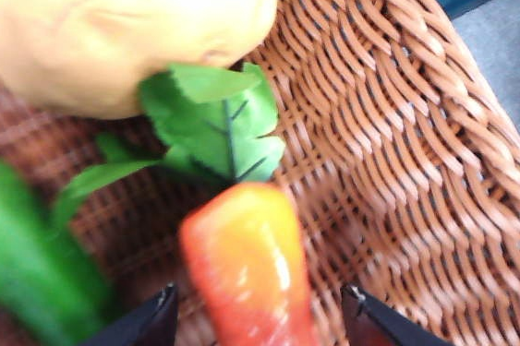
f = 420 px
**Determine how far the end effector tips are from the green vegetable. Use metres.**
About 0.078 m straight-line.

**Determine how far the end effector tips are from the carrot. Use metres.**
About 0.011 m straight-line.

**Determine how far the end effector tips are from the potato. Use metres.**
About 0.086 m straight-line.

